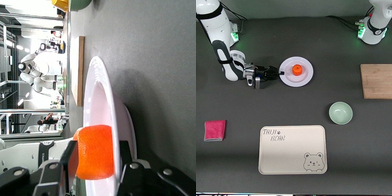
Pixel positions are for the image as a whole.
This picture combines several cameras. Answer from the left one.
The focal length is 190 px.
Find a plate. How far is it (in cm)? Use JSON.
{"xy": [97, 98], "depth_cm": 28.0}
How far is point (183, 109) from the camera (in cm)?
12.3
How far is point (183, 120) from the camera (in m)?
0.124
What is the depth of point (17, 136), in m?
1.325
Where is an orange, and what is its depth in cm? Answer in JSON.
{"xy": [94, 159], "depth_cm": 19.1}
